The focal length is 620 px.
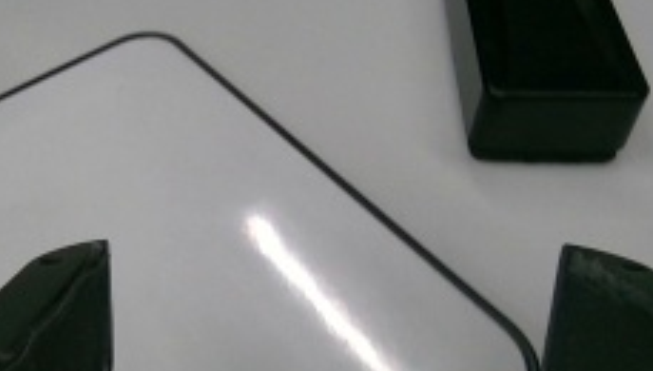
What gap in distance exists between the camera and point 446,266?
0.183m

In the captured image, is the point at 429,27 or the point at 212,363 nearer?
the point at 212,363

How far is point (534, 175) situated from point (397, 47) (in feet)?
0.263

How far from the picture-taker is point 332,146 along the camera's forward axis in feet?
0.723

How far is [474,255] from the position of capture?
0.190m

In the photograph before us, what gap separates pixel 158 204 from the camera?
19.9 cm

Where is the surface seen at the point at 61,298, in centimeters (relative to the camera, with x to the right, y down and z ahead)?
(-3.3, 1.4, 7.5)

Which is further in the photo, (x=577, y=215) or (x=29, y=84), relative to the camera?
(x=29, y=84)

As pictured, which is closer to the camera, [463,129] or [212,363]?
[212,363]

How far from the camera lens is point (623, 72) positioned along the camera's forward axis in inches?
8.02

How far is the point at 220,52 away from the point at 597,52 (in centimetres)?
13.8

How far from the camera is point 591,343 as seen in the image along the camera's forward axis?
0.296 ft

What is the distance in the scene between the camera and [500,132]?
20.7 centimetres

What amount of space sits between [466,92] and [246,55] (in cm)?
8.9

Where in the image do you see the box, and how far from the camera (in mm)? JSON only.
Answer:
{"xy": [537, 24], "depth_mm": 220}

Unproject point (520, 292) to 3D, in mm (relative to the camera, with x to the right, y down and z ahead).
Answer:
(55, 31, 182)

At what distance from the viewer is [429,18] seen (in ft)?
0.889

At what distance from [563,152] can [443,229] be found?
0.164ft
